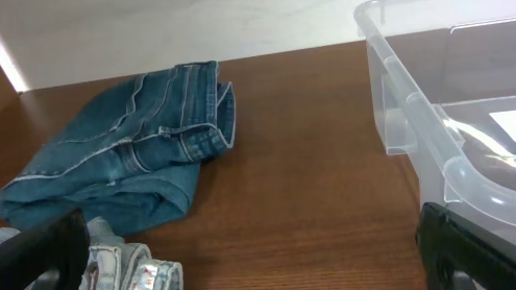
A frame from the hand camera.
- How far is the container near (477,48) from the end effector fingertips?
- Around 36.0 cm to the container near (477,48).
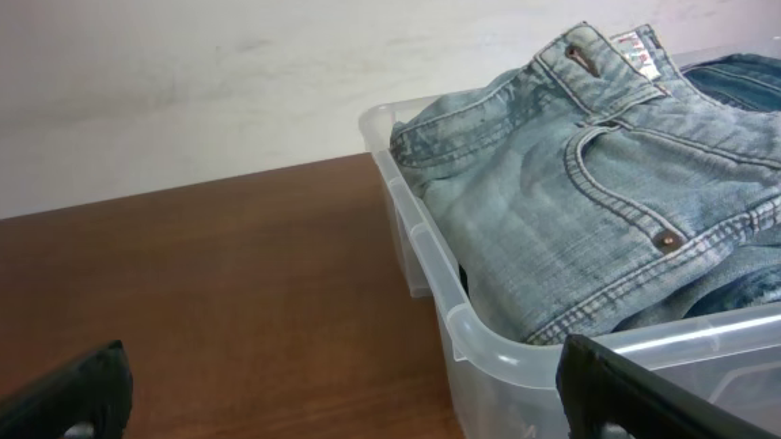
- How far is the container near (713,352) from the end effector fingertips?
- Around 11.8 cm to the container near (713,352).
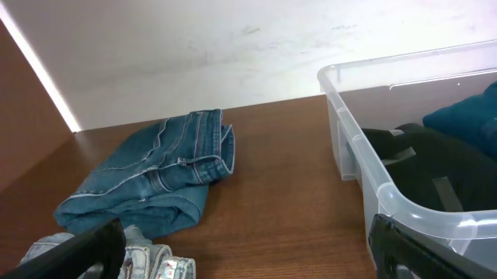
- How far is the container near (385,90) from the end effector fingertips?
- Around 33.3 cm to the container near (385,90).
